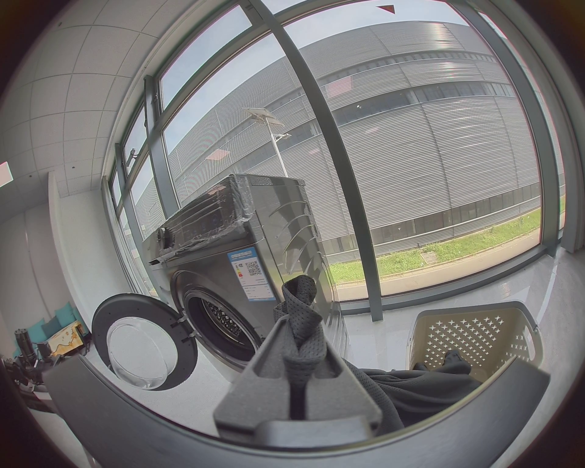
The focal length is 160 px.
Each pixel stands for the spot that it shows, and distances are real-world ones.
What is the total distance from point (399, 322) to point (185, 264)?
1004 millimetres

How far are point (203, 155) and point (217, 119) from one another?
1.013 ft

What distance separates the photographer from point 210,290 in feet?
1.205

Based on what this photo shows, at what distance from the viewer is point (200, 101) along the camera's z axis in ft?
3.173

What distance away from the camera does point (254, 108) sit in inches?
33.44

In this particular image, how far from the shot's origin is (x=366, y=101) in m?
0.590

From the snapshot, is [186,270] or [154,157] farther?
[154,157]

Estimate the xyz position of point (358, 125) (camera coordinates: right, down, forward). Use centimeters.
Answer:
(32.2, -53.7, 65.2)

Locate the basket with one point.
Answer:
(475,335)

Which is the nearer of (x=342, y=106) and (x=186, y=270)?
(x=186, y=270)

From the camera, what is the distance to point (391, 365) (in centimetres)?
49.2

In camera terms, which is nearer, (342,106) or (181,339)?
(181,339)

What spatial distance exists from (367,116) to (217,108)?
3.493 feet

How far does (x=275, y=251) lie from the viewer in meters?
0.294

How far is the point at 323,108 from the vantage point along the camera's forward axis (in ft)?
1.895

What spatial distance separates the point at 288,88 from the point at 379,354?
4.959ft

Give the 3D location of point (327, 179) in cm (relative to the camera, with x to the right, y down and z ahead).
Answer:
(18.1, -28.4, 79.6)

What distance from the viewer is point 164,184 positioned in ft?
3.975

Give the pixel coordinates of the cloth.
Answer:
(299, 317)
